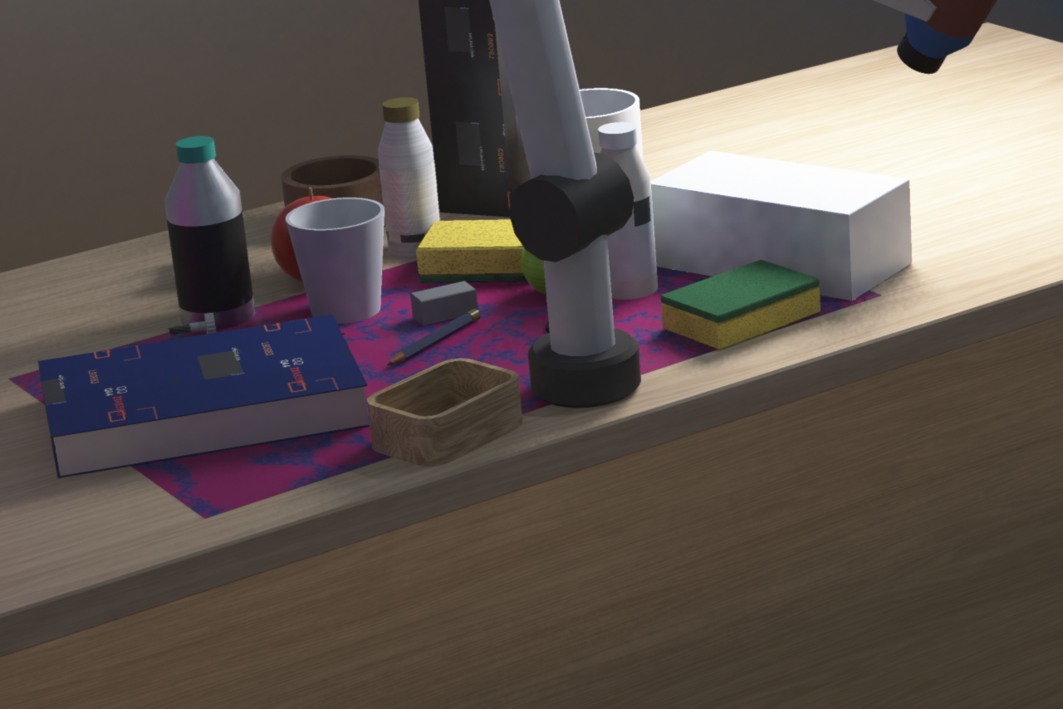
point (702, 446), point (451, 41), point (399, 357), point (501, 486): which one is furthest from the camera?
point (702, 446)

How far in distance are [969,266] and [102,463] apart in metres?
0.71

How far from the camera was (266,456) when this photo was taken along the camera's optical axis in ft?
6.17

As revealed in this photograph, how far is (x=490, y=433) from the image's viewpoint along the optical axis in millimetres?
1869

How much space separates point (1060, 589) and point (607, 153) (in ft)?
5.10

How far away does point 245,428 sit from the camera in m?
1.90

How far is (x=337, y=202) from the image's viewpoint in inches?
84.37

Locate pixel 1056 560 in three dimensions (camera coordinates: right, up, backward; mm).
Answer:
(692, -272, -3506)

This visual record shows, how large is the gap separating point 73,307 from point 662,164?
0.56 meters

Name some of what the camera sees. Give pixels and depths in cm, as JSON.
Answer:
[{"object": "tray", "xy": [444, 412], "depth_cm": 183.5}, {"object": "bottle", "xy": [406, 178], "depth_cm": 221.5}]

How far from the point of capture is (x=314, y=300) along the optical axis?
6.935ft

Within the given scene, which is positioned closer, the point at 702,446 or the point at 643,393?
the point at 643,393

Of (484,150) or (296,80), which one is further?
(296,80)

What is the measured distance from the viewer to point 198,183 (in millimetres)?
2088

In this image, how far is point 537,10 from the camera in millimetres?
1837

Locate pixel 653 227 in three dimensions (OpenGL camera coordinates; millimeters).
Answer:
(100, 103, -2163)

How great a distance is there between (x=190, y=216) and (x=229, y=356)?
0.533 ft

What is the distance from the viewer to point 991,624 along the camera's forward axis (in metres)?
3.36
